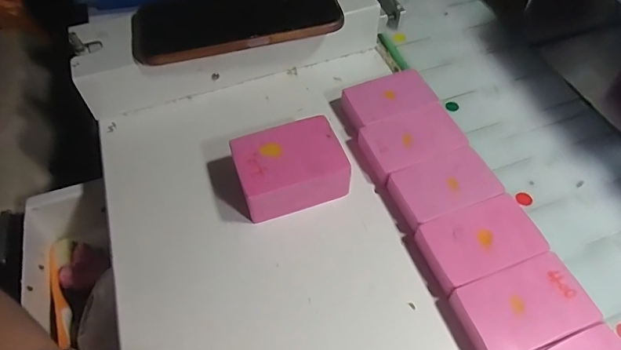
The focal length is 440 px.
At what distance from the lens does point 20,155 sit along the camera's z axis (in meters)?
0.434

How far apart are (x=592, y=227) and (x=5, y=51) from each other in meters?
0.631

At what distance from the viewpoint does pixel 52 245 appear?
1.262 ft

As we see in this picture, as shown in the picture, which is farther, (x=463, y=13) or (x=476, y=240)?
(x=463, y=13)

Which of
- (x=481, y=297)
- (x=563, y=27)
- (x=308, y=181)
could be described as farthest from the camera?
(x=563, y=27)

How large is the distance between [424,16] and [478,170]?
0.191m

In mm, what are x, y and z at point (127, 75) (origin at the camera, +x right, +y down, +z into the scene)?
(-142, -77, 337)

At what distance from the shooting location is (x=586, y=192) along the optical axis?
30.2 cm

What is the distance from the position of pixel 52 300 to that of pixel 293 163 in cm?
23.3

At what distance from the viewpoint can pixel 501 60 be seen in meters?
0.384

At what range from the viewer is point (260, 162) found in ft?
0.940

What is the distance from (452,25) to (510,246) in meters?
0.235

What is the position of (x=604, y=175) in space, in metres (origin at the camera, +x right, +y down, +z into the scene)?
(0.209, 0.000, 0.309)

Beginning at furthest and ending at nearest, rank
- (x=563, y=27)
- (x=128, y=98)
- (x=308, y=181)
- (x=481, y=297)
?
(x=563, y=27) → (x=128, y=98) → (x=308, y=181) → (x=481, y=297)

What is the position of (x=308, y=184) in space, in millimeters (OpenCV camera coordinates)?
(-1, 6, 281)

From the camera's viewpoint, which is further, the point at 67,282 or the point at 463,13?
the point at 463,13

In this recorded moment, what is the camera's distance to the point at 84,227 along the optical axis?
39.3 centimetres

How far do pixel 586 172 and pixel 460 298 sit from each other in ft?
0.472

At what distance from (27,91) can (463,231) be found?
20.19 inches

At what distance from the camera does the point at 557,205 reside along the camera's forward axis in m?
0.297

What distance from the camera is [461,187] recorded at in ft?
0.971

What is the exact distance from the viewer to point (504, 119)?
345mm

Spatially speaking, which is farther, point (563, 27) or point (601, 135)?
point (563, 27)
